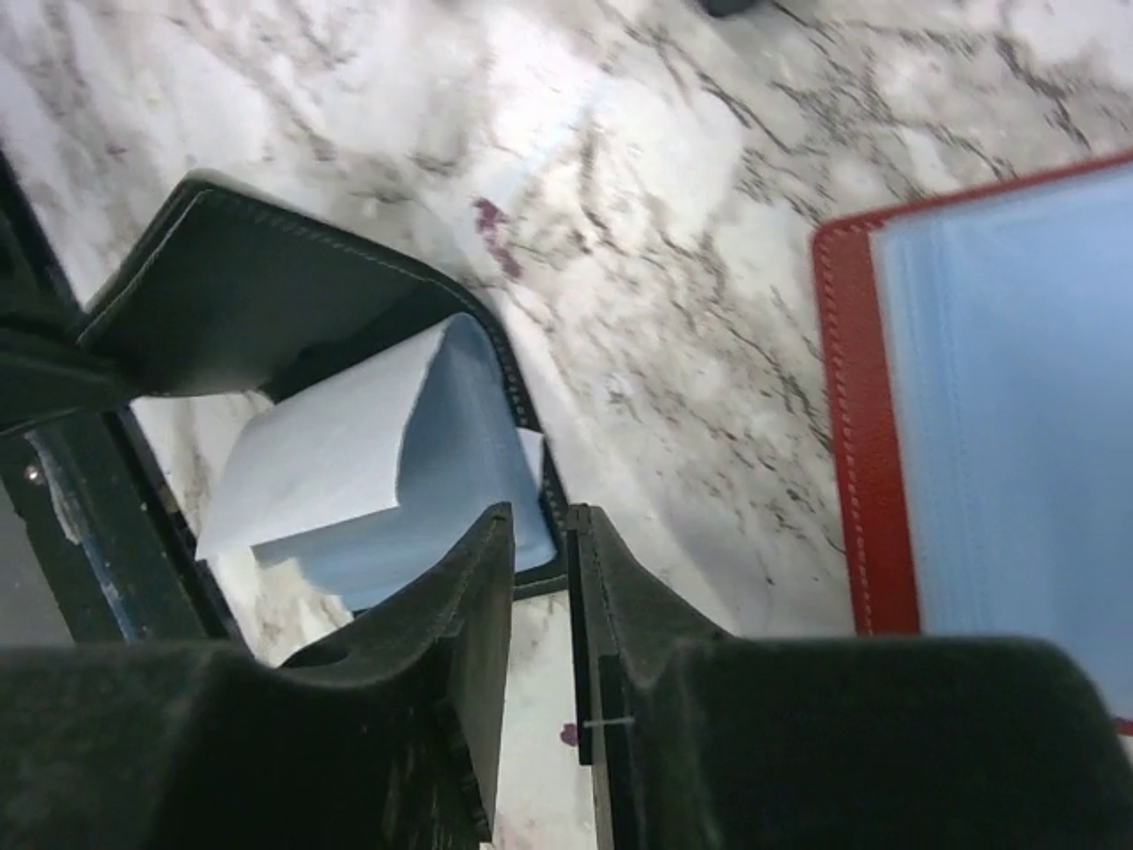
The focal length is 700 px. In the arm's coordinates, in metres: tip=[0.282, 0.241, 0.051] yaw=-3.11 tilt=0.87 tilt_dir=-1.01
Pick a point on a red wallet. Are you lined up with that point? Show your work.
Red wallet: pixel (868, 459)
Going straight down, the gripper lands at: (626, 485)
Error right in the picture ≈ 0.060 m
Error up in the picture ≈ 0.013 m
Picture right, in the arm's axes = (cos(yaw), sin(yaw)) = (cos(-3.11), sin(-3.11)) = (-1.000, -0.032)
Picture up, in the arm's axes = (-sin(yaw), cos(yaw)) = (0.032, -1.000)
Move = error right · picture right + error up · picture up = 0.060 · (-1.000, -0.032) + 0.013 · (0.032, -1.000) = (-0.060, -0.015) m
New position = tip + move = (0.282, 0.241) + (-0.060, -0.015) = (0.222, 0.226) m
Distance to move = √((-0.060)² + (-0.015)²) = 0.062 m
Lined up (within 0.02 m)? 0.062 ≥ 0.02, so no
